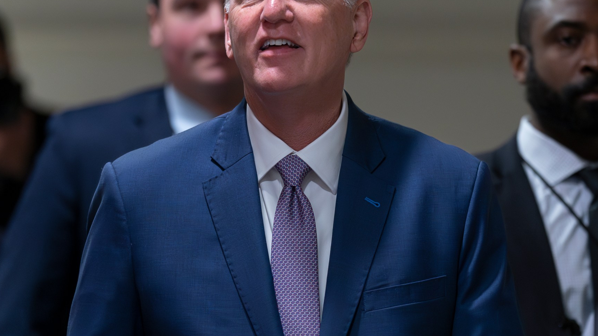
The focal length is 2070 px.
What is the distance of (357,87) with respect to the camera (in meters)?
13.2

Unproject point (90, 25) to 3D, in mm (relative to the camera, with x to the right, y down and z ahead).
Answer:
(-1302, -894, 12946)

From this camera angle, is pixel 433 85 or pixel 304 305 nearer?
pixel 304 305

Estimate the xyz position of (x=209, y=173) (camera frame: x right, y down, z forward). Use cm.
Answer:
(-17, 1, 404)

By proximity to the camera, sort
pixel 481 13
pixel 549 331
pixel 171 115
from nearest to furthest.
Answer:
1. pixel 549 331
2. pixel 171 115
3. pixel 481 13

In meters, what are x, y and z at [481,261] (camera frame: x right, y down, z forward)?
(0.34, 0.18, 3.90)

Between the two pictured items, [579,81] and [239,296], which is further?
[579,81]

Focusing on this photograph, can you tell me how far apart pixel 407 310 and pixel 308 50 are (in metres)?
0.55

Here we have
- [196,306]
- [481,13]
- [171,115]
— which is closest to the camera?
[196,306]

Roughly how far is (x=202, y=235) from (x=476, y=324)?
21.5 inches

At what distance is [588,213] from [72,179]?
1413 mm

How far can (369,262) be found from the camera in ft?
12.6

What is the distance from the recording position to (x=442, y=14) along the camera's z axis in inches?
516

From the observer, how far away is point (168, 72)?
618 centimetres

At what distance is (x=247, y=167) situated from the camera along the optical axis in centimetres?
404

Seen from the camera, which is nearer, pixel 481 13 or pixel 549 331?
pixel 549 331

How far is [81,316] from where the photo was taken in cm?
377

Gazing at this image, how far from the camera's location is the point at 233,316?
12.4 feet

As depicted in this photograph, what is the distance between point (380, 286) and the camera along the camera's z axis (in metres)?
3.81

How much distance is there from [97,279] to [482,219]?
750 mm

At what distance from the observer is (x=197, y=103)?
6088 mm

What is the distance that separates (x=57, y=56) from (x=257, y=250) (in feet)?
30.4

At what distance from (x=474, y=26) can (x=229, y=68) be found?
7.26 metres
